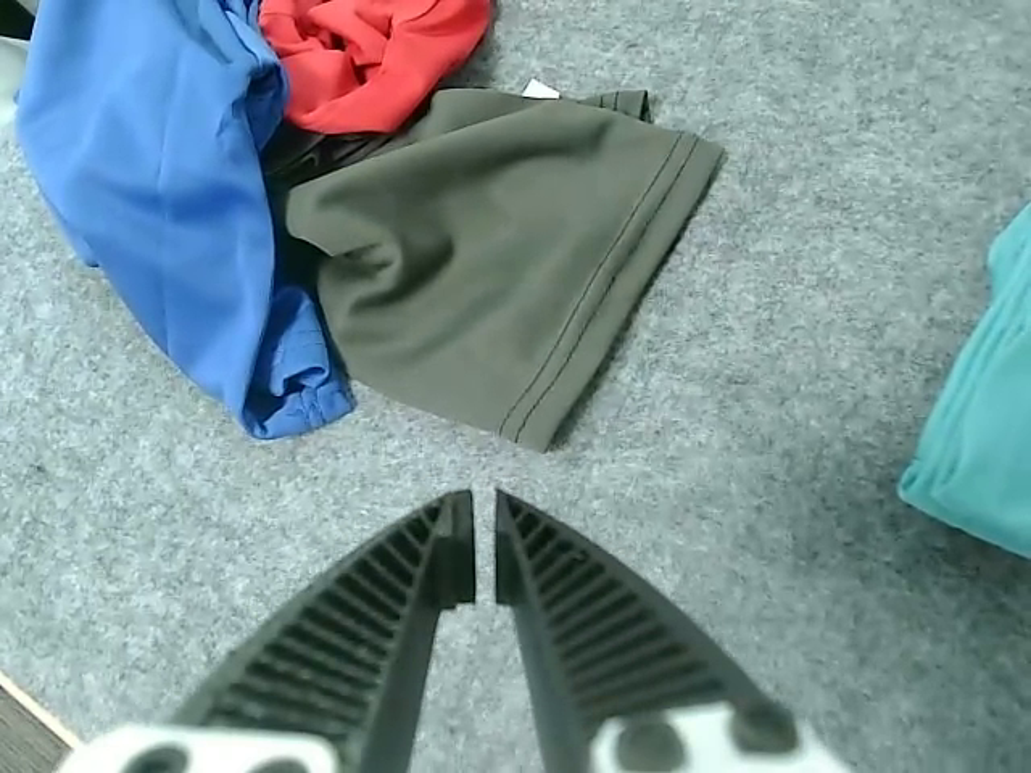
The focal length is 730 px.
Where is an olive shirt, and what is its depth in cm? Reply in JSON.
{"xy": [485, 274], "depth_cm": 29.3}
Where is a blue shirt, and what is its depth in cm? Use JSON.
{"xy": [147, 179], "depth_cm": 27.7}
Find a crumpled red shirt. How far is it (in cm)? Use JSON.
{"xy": [372, 55], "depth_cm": 30.3}
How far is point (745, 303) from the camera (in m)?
0.276
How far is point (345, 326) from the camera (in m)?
0.298
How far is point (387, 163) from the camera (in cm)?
28.2
